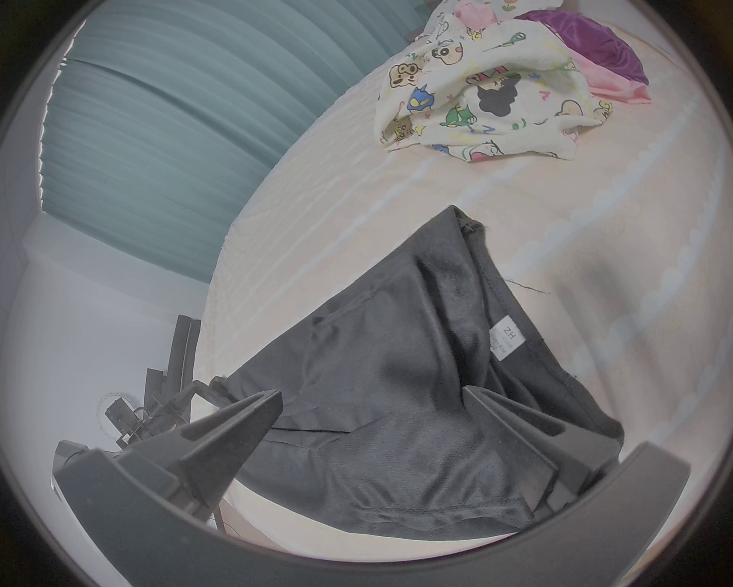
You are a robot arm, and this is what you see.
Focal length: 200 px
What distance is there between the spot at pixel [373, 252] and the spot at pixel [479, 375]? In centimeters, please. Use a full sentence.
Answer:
The distance separating the spot at pixel [373, 252] and the spot at pixel [479, 375] is roughly 15.4 centimeters.
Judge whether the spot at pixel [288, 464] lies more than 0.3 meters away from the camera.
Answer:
No.
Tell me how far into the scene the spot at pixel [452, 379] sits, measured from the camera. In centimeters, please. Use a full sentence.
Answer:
From the lens, the spot at pixel [452, 379] is about 11.2 centimeters away.
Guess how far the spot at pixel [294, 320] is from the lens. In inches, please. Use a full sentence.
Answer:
The spot at pixel [294, 320] appears at a camera distance of 10.4 inches.
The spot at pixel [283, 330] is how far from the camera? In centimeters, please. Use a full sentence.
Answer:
The camera sees the spot at pixel [283, 330] at a depth of 27.7 centimeters.
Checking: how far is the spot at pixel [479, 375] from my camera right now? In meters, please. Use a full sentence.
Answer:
Seen from the camera, the spot at pixel [479, 375] lies at a depth of 0.106 meters.
